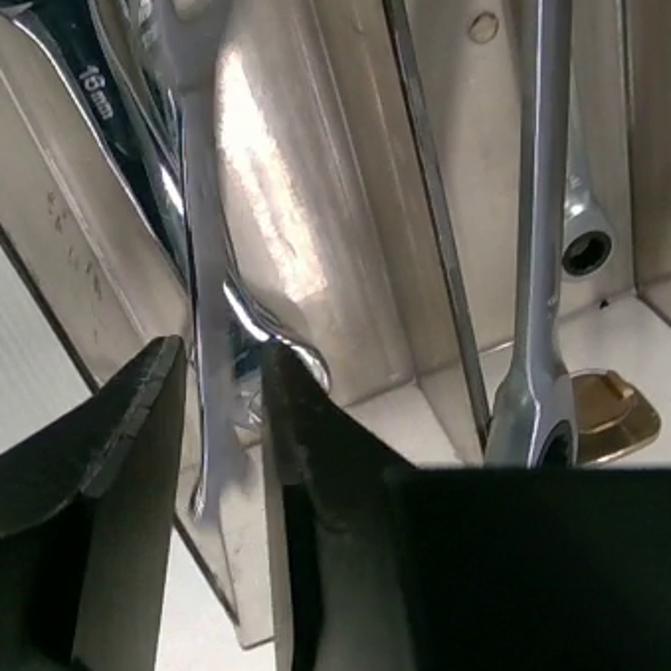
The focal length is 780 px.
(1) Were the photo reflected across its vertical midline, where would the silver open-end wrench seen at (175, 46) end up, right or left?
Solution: right
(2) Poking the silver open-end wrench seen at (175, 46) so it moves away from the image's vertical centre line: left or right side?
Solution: right
